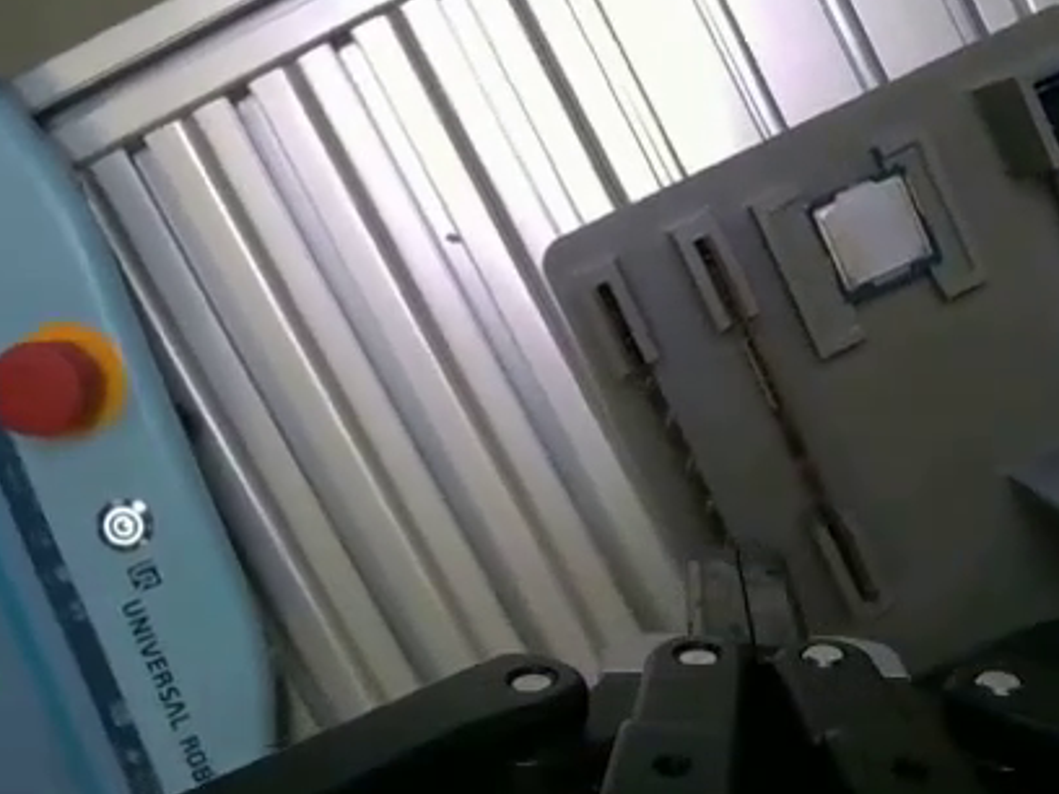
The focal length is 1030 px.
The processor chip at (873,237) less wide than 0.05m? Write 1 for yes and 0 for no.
1
